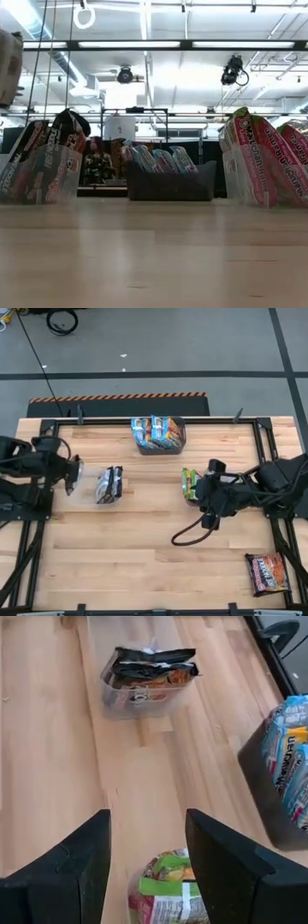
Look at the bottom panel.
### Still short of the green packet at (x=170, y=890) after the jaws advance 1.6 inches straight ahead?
Yep.

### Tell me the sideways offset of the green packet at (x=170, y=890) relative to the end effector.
Just about 3.0 centimeters right.

